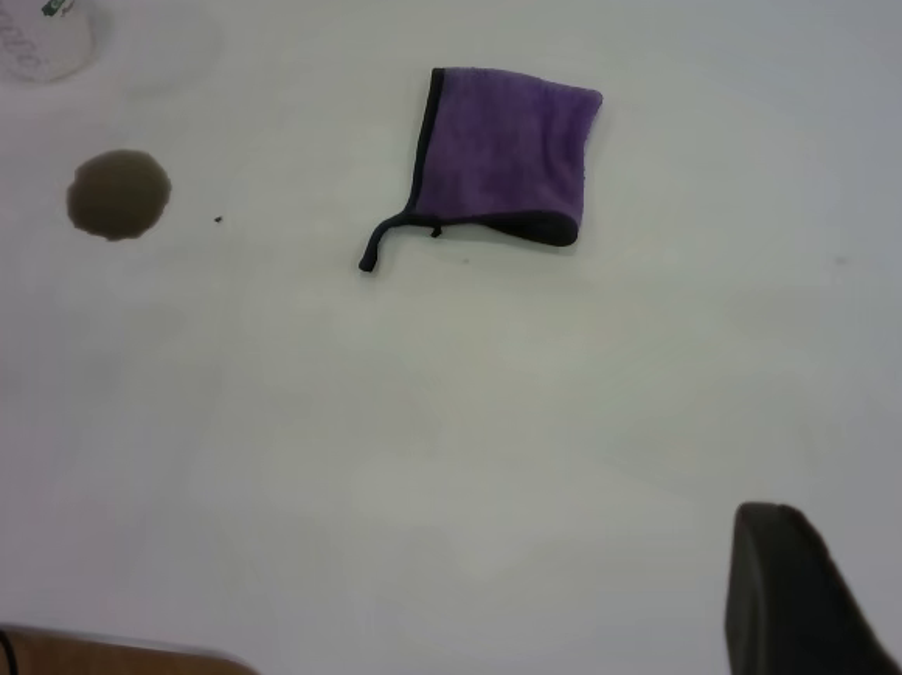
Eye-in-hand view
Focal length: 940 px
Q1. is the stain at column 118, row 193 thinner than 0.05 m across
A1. nope

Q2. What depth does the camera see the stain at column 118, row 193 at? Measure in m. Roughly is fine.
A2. 0.57

